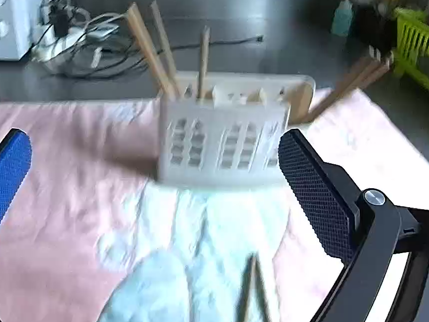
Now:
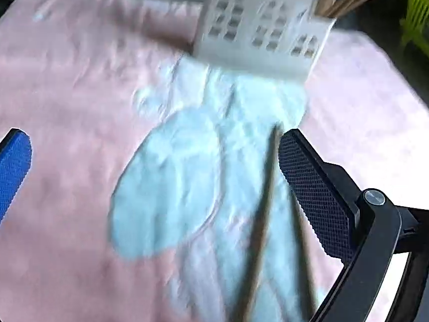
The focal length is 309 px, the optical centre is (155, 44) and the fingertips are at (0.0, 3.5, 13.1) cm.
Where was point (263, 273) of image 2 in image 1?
out of view
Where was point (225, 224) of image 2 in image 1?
out of view
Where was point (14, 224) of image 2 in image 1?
out of view
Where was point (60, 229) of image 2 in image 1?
out of view
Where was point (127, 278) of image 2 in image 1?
out of view
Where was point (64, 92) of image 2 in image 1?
[26, 249]
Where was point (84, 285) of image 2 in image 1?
out of view
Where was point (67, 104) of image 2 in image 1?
[30, 263]
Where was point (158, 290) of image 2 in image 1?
out of view
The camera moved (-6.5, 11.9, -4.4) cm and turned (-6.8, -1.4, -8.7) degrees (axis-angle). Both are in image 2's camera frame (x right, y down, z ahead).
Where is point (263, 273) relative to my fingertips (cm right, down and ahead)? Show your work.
In image 1: out of view, so can't triangulate
Depth by eye ≈ 18.7 cm
Right of the camera ≈ 8.8 cm
Down from the camera ≈ 18.6 cm
From the fingertips = (right, down, depth) − fingertips = (8.8, 18.6, 18.7) − (0.0, 3.5, 13.1) = (8.8, 15.1, 5.6) cm
Is that point where the fingertips would close? no
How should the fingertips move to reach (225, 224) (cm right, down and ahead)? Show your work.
In image 1: out of view, so can't triangulate
Depth by eye ≈ 22.9 cm
Right of the camera ≈ 6.1 cm
Down from the camera ≈ 15.5 cm
From the fingertips = (right, down, depth) − fingertips = (6.1, 15.5, 22.9) − (0.0, 3.5, 13.1) = (6.1, 12.0, 9.8) cm
Is that point where the fingertips would close? no
